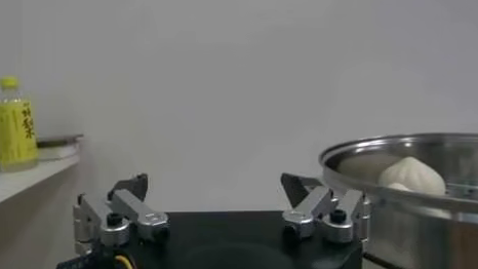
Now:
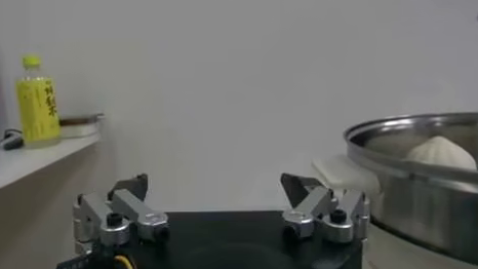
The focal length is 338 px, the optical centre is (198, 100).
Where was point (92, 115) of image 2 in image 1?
[71, 136]
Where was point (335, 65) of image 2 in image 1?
[312, 85]
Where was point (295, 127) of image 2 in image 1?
[275, 147]
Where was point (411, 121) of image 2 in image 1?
[383, 142]
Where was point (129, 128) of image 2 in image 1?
[109, 149]
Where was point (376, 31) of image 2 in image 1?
[351, 52]
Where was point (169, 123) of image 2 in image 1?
[150, 144]
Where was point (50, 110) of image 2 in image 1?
[27, 132]
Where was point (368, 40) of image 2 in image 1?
[343, 61]
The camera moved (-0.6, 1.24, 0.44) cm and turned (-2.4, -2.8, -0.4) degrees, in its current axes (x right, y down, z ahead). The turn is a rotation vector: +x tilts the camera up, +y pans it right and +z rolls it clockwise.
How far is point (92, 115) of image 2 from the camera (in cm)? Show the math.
Same point in image 1: (71, 136)
Lens distortion: small
With the camera's turn undone = (71, 136) rotated by (2.4, 2.8, 0.4) degrees = (90, 120)
Shift in y = 120 − 115 = 5 px, too small to triangulate
Depth by eye ≈ 71.6 cm
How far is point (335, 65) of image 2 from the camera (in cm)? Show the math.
Same point in image 1: (312, 85)
Lens distortion: small
With the camera's turn undone = (312, 85) rotated by (2.4, 2.8, 0.4) degrees = (331, 71)
Shift in y = 71 − 65 = 6 px, too small to triangulate
Depth by eye ≈ 67.3 cm
